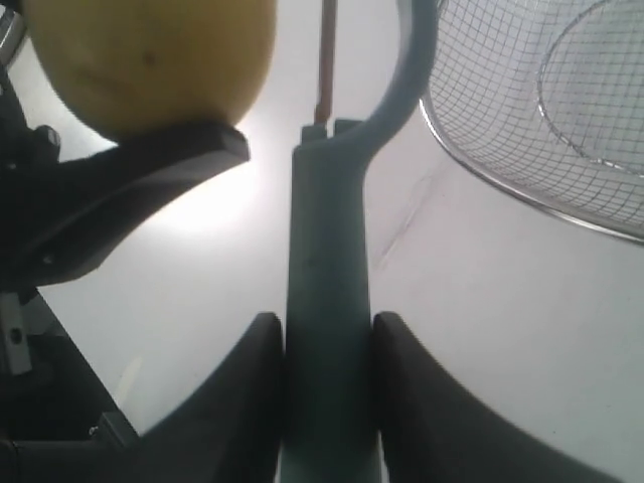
[request] For the point at (468,23) and the point at (120,310), which is farther from the camera?
1. the point at (120,310) 2. the point at (468,23)
[reply] 1. the point at (120,310)
[request] How do the point at (209,135) and the point at (287,191) compare, which is closer to the camera?
1. the point at (209,135) 2. the point at (287,191)
[reply] 1. the point at (209,135)
[request] How far does the camera sit from the point at (594,261)?
1. 10 in 2. 7 in 3. 15 in 4. 22 in
[reply] 1. 10 in
[request] how far away is the point at (637,434) from the camera in this shot
1. 9 in 2. 29 in 3. 53 in 4. 16 in
[reply] 1. 9 in
[request] camera to the point at (627,403) distance pls
1. 9 in 2. 16 in
[reply] 1. 9 in
[request] Could you tell me how far apart the point at (594,261) and the point at (468,23) really are?
1. 11 in 2. 6 in
[reply] 2. 6 in
